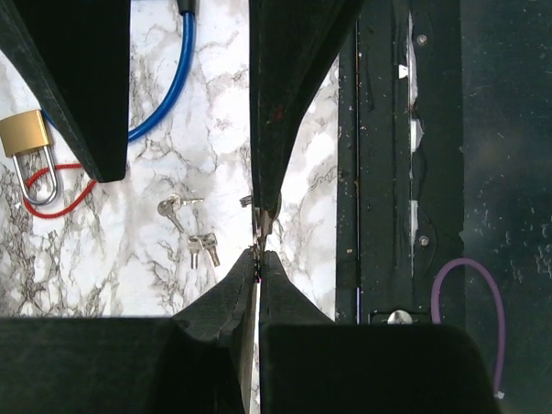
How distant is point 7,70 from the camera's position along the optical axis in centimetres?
45.2

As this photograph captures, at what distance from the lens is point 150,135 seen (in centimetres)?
44.3

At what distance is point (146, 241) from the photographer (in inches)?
17.36

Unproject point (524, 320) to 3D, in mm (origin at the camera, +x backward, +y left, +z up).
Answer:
(-420, -297, -135)

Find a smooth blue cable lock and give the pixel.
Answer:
(171, 92)

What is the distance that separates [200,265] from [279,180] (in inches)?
14.13

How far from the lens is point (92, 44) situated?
9.7 centimetres

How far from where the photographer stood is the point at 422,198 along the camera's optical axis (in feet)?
1.405

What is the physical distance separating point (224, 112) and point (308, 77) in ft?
1.242

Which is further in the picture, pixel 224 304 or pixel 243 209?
pixel 243 209

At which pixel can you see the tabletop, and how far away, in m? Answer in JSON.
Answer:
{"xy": [220, 128], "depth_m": 0.441}

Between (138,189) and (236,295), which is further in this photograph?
(138,189)

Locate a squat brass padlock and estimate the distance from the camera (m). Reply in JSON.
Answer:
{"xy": [23, 133], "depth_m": 0.433}

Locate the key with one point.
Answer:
(264,220)

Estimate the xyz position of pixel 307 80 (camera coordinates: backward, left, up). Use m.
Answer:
(-0.080, -0.007, 0.028)

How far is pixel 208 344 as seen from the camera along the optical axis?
0.138 feet

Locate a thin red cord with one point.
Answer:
(68,197)

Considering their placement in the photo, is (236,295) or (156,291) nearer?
(236,295)

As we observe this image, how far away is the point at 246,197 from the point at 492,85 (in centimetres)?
32.3

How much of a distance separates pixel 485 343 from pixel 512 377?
0.052 meters

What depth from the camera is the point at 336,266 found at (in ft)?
1.431

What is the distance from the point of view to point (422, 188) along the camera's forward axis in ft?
1.407
